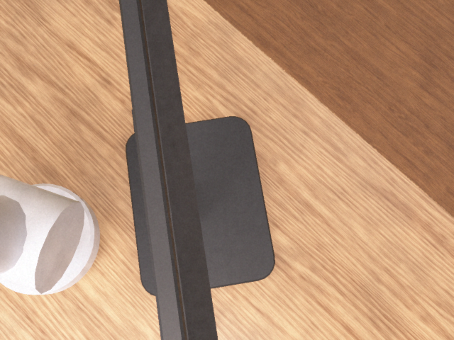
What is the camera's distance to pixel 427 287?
0.613 metres

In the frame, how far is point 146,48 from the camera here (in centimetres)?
19.4

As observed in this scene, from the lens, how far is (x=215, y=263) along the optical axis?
61.2 centimetres

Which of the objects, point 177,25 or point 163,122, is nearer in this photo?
point 163,122

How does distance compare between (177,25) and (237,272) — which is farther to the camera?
(177,25)

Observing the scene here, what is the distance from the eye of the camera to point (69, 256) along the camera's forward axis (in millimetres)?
559

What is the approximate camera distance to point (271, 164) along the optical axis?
65.3 cm

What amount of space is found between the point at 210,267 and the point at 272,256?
7.8cm

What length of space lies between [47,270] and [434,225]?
1.546ft

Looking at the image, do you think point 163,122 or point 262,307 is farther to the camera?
point 262,307

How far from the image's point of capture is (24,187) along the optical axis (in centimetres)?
51.7

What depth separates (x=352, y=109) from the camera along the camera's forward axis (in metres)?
1.392

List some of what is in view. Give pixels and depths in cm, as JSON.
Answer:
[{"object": "monitor", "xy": [216, 183], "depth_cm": 63.7}]

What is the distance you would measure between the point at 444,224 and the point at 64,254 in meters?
0.469

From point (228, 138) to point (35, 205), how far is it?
26.2 cm

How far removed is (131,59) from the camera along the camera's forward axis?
0.617 feet

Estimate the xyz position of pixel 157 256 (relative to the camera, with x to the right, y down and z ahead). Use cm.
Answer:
(-2.4, 3.0, 17.0)

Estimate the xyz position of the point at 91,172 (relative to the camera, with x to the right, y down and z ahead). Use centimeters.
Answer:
(-18.0, 0.3, 65.2)
